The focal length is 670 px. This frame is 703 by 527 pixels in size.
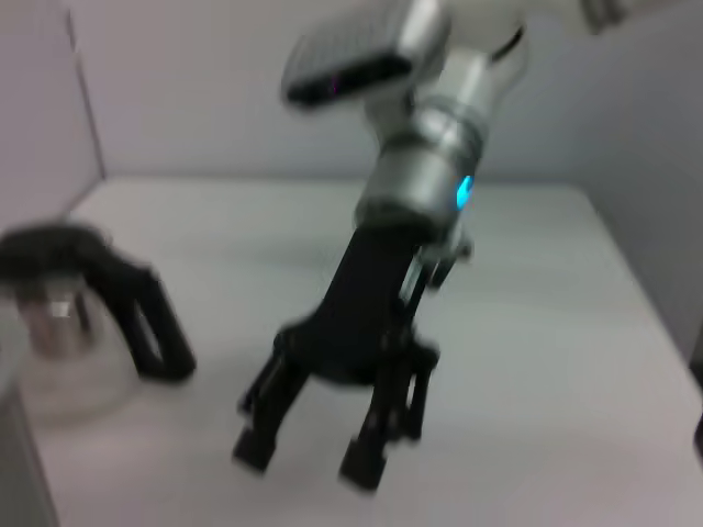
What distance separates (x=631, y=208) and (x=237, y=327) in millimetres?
553

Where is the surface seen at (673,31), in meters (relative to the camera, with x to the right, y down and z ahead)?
(0.362, -0.261, 0.742)

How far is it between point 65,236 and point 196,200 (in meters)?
0.348

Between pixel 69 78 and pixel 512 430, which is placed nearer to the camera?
pixel 512 430

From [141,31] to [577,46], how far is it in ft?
1.588

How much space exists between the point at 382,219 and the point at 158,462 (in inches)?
8.43

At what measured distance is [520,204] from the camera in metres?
0.768

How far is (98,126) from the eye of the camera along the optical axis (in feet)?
2.645

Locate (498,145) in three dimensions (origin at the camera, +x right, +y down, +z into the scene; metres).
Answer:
(0.187, -0.149, 0.814)

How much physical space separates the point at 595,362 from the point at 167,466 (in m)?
0.322

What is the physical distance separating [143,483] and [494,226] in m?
0.453

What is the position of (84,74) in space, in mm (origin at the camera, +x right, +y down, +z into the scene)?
(-298, -223, 774)

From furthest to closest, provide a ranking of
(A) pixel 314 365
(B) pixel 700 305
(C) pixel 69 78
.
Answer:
(B) pixel 700 305 → (C) pixel 69 78 → (A) pixel 314 365

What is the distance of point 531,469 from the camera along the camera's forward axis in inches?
16.60

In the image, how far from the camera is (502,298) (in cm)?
59.9

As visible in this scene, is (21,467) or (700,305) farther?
(700,305)

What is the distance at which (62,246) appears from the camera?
0.432 metres

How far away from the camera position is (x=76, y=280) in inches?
16.49

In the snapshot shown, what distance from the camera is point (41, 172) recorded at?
27.97 inches

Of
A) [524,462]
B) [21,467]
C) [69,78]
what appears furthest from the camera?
[69,78]

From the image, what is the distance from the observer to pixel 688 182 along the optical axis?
0.836 m

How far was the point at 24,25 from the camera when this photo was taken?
0.672m
